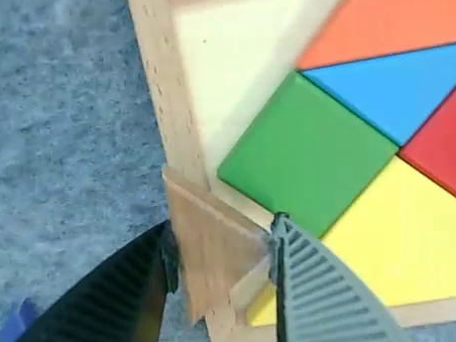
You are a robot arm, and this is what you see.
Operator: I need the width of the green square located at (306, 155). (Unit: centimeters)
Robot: Maybe 3.5 centimeters.
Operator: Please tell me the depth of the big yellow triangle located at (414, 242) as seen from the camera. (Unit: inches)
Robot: It's about 5.1 inches away.
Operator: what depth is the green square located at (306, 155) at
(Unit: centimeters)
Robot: I'd estimate 12.1 centimeters.
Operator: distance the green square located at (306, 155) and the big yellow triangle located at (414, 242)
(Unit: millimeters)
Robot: I get 41 millimeters.
